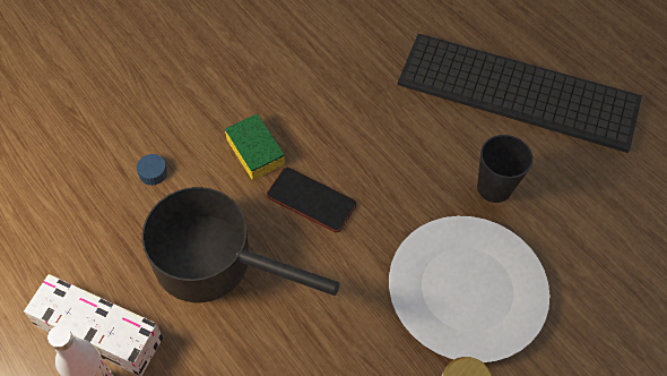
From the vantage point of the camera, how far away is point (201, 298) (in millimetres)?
1323

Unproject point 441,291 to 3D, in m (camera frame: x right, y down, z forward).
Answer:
(0.177, 0.170, 1.359)

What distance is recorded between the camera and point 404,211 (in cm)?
143.8

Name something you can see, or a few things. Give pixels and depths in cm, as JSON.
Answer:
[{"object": "plate", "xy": [469, 289], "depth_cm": 136.2}, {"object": "cup", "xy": [503, 162], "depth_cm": 144.9}, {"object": "cap", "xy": [152, 169], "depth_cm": 143.9}, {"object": "sponge", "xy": [254, 146], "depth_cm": 145.6}]

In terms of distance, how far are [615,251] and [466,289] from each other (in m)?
0.266

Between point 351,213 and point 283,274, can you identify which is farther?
point 351,213

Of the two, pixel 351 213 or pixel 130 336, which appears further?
pixel 351 213

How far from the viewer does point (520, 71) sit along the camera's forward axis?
158.0 centimetres

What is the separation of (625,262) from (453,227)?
0.288 metres

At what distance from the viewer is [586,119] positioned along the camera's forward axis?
1.527 meters

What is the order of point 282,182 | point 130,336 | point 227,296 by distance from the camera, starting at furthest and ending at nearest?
point 282,182, point 227,296, point 130,336

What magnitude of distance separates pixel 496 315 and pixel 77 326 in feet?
2.194

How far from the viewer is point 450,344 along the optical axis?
130.4cm

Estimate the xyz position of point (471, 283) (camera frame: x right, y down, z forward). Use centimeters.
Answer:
(22.8, 15.8, 136.8)

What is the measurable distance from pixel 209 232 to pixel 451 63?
0.576m

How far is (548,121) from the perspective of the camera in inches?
60.09

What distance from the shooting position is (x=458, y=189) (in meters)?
1.464

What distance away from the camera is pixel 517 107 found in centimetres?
153.8
